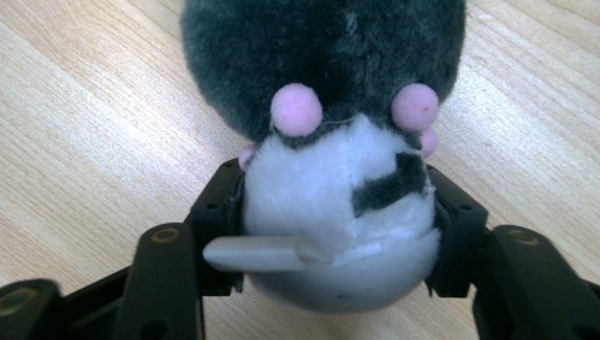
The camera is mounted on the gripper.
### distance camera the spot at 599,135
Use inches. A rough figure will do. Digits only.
4

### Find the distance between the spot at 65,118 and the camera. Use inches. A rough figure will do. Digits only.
4

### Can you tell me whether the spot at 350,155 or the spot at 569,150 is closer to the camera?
spot at 350,155

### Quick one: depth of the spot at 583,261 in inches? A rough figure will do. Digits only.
4

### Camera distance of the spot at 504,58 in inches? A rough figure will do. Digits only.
4

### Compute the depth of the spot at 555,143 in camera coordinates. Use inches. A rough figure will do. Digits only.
4

